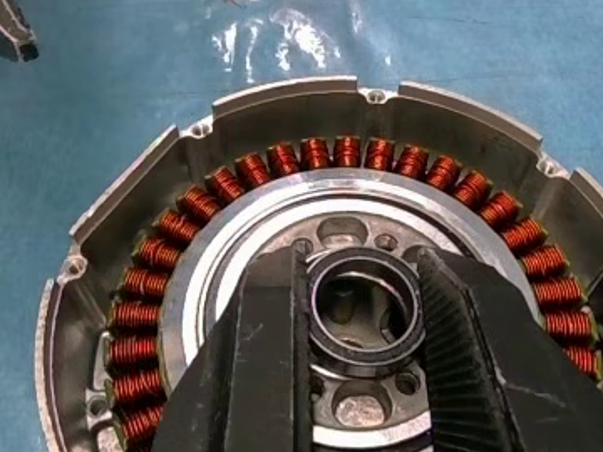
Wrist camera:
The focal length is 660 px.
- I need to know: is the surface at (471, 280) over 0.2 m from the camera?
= no
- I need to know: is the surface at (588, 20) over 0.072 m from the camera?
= yes
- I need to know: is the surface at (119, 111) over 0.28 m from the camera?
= no
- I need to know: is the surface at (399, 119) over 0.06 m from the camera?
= yes
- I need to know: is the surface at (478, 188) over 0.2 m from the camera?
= no
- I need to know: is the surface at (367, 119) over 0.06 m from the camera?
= yes
